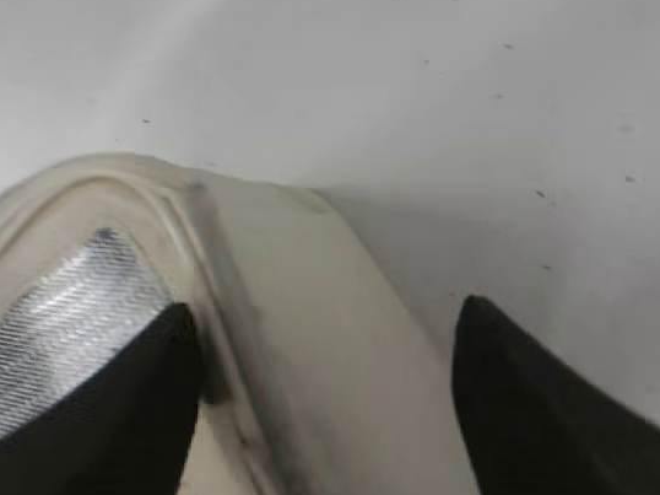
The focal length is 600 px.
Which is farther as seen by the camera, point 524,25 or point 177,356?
point 524,25

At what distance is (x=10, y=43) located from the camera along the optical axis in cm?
30.4

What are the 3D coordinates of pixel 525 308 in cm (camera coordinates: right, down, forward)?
(7.4, 2.3, 22.8)

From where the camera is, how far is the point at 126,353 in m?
0.10

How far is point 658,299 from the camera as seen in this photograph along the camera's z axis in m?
0.21

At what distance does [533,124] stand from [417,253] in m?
0.07

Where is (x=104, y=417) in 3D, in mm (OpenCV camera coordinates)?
(-30, 22, 81)

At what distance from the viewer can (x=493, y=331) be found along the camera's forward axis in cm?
10.2

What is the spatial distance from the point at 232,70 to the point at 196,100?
0.02 metres

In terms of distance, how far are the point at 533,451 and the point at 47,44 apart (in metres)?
0.30

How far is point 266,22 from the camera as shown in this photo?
25.5 cm

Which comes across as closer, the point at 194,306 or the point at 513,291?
the point at 194,306

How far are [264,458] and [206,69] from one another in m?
0.20

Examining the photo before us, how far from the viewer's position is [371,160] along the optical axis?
0.24m

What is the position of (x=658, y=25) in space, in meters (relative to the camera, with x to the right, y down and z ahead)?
(0.114, -0.077, 0.206)

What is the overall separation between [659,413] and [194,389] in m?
0.18

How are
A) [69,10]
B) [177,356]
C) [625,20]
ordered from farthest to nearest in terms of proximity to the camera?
[69,10] → [625,20] → [177,356]

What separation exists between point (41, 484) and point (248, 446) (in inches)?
2.20

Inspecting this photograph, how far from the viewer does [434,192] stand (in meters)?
0.24

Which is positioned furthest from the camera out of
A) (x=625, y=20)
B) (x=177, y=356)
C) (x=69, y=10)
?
(x=69, y=10)

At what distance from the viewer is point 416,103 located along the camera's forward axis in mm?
236

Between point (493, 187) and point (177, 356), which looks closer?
point (177, 356)

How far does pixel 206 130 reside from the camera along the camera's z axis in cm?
26.8
